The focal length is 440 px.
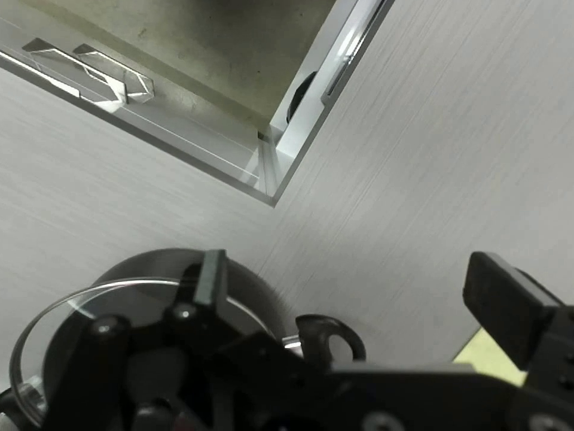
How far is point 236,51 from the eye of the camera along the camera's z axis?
126.5 centimetres

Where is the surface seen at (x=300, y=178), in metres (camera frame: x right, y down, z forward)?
(0.014, -0.039, 0.463)

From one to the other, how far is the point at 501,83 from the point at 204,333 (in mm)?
437

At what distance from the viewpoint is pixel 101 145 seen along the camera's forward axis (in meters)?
0.442

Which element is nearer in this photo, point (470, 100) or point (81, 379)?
point (81, 379)

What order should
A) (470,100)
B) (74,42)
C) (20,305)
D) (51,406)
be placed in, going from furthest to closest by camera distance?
(74,42), (20,305), (470,100), (51,406)

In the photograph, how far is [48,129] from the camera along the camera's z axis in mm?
435

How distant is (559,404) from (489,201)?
0.445m

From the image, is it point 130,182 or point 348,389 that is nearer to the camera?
point 348,389

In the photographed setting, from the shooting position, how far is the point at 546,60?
437 mm

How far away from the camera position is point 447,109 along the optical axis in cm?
44.9

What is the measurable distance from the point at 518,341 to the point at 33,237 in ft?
1.604

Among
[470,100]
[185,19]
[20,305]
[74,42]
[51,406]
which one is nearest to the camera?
[51,406]

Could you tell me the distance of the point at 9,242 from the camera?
1.559 feet

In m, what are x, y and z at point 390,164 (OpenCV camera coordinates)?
(0.108, -0.053, 0.466)

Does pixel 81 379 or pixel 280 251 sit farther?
pixel 280 251

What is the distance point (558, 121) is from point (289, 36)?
3.089 ft

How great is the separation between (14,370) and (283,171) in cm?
33.5

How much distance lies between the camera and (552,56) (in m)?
0.436

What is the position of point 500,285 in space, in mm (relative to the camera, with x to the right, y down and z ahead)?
(68, 22, 144)

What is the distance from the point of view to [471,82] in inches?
17.37

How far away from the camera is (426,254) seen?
1.659 ft
